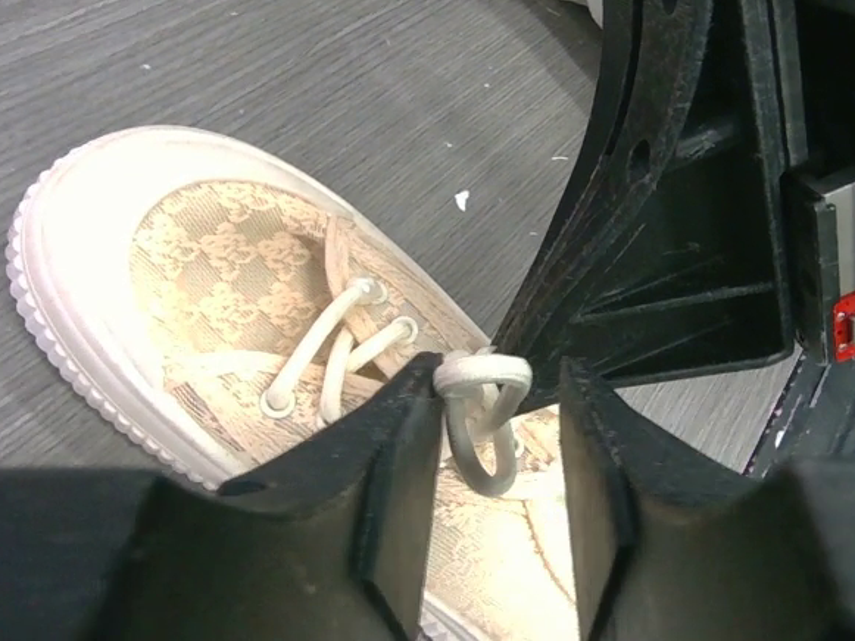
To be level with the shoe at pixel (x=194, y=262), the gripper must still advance 3.9 centimeters.
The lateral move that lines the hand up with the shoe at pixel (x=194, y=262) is 8.6 centimeters to the left.
